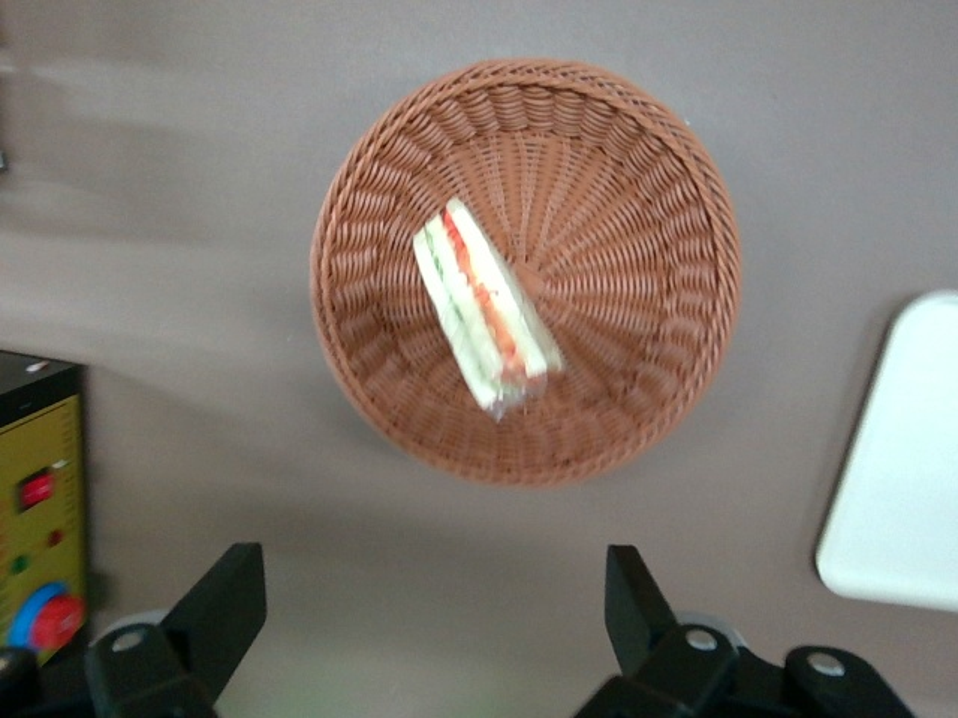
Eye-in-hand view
[request] Mirror this picture across its horizontal midline: is the round reddish-brown basket at pixel (630, 196) now left or right of centre?
[reply] right
[request] Suppose you stand behind the camera facing the same way. Which shoulder, right or left, is the round reddish-brown basket at pixel (630, 196) farther from?
[reply] left
[request] Does dragging the cream-white tray at pixel (904, 480) leftward take it away from the middle of the image?
[reply] no
[request] Suppose the cream-white tray at pixel (904, 480) gets nudged to the left in the picture; would it end up more centred?
[reply] yes
